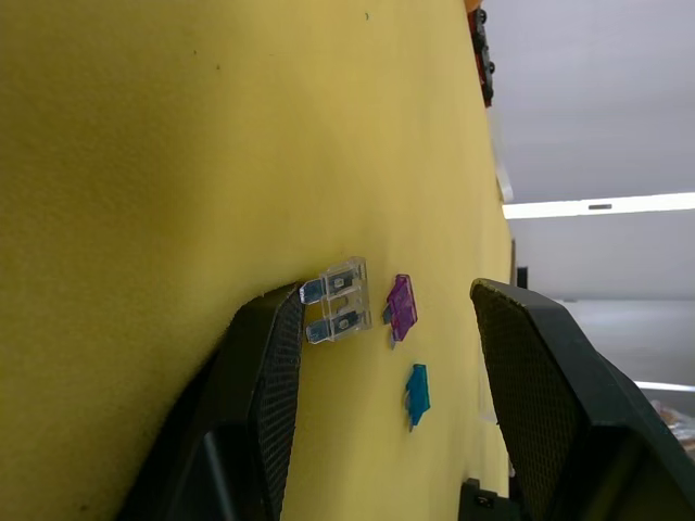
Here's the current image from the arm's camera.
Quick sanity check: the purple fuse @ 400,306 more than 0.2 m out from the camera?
No.
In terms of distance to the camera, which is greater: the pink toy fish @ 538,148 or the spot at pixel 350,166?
Not in this picture.
